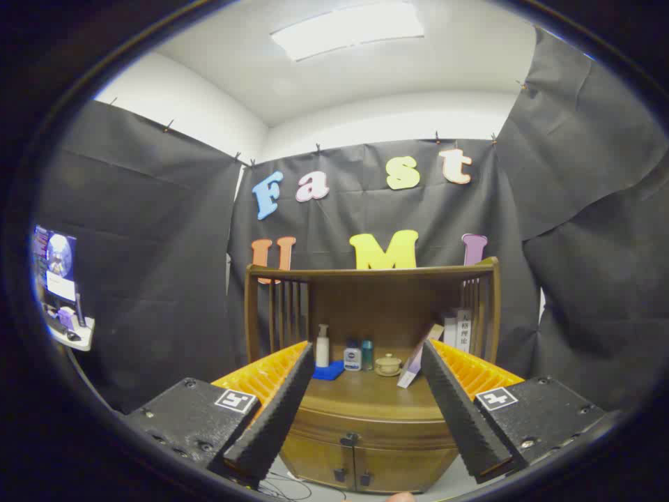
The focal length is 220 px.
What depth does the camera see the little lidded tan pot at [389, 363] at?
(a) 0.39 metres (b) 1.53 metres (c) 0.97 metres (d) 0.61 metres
d
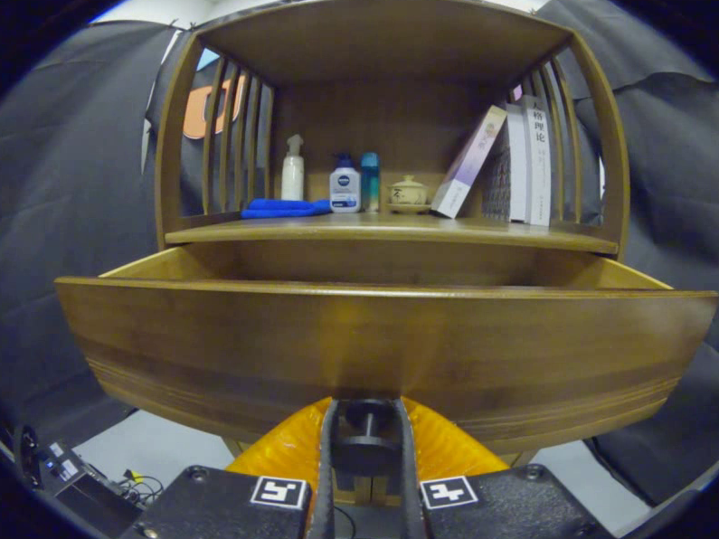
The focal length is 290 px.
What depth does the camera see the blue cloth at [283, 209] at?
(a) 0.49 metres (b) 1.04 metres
a
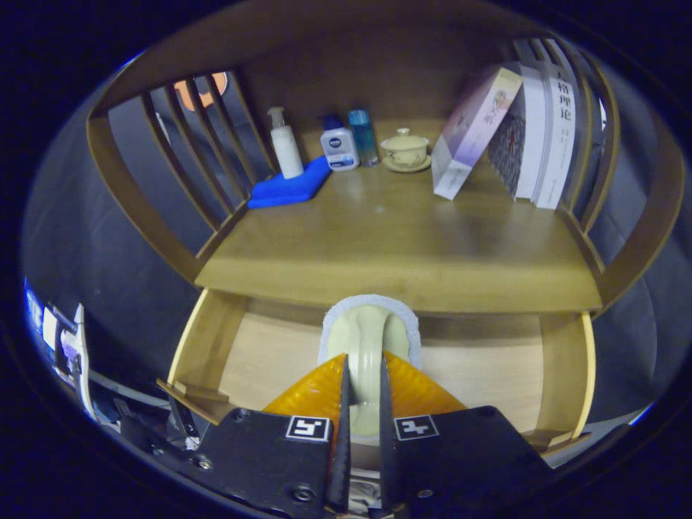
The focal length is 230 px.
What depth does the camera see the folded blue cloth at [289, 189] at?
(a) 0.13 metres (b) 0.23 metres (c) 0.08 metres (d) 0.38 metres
d
